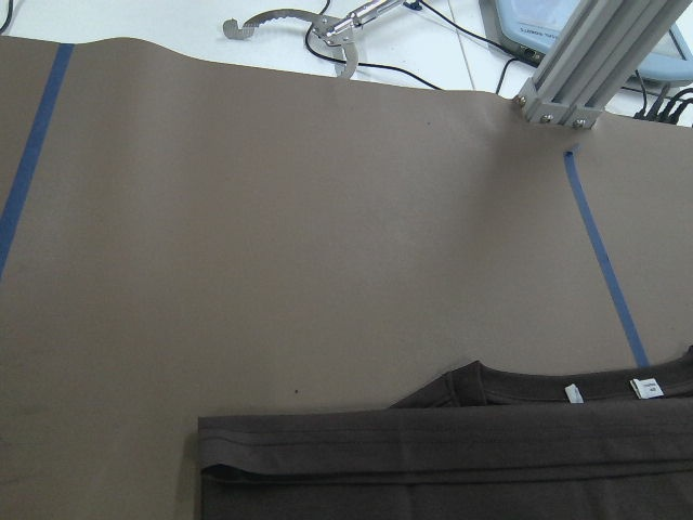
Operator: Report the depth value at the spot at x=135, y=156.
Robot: 333 mm
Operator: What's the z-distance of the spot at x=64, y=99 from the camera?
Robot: 344 mm
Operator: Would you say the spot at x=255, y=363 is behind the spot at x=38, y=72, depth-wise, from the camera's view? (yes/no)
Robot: no
